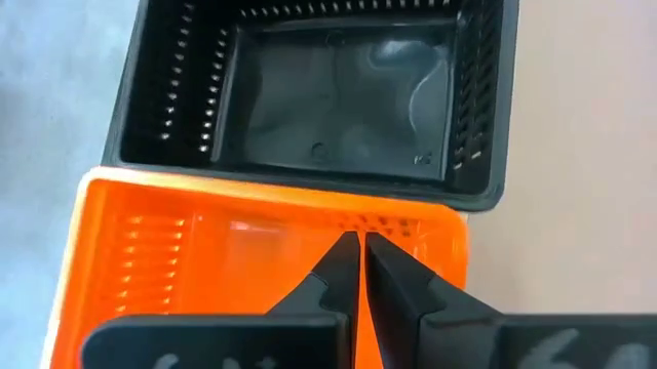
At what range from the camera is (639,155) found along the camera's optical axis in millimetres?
177

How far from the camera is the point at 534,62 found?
0.197 metres

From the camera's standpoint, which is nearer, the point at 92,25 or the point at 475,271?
the point at 475,271

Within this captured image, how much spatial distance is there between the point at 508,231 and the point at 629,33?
12.9 cm

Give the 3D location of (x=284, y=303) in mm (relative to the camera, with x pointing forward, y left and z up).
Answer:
(62, 9, -22)

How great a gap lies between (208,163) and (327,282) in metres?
0.200

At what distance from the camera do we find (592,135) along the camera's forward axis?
184 millimetres

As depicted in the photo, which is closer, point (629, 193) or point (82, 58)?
point (629, 193)

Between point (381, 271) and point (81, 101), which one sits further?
point (81, 101)

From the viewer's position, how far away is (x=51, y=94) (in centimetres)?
150.0

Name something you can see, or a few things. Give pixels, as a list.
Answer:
- black basket [329,92]
- orange basket [206,256]

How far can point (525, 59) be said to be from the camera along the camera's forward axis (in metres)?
0.199

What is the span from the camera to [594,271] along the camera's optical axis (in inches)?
6.97

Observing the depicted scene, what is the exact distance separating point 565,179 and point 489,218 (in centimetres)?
4.6

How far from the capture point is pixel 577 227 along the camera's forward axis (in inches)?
7.15

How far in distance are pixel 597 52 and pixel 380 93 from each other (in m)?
0.125

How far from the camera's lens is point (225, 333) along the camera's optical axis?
3.5cm

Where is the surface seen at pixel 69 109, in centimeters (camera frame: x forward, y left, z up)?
(145.6, 116.1, 34.7)
